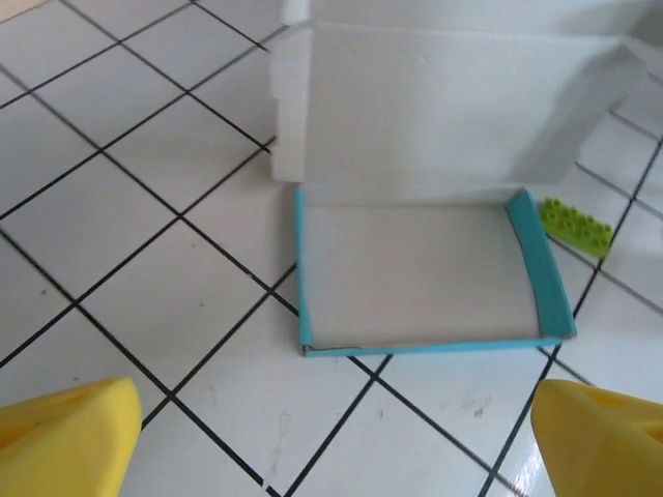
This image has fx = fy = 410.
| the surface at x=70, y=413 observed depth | 7.3 centimeters |
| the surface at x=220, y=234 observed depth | 33.3 centimeters |
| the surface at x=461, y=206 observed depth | 37.1 centimeters |
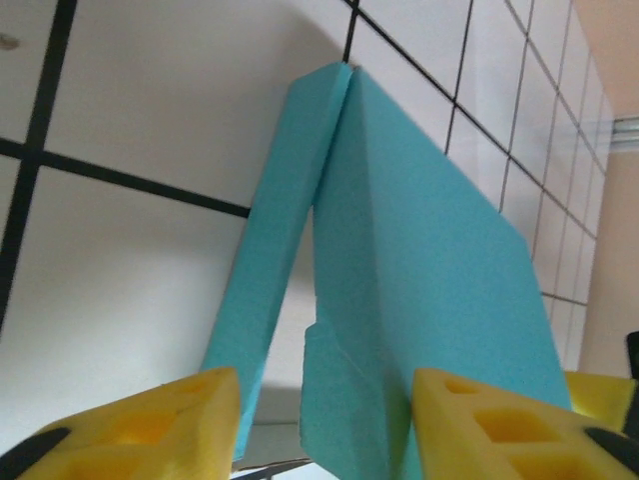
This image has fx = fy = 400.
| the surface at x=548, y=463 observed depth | 5.8 centimeters |
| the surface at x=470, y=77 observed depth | 25.6 centimeters |
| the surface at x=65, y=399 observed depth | 10.5 centimeters |
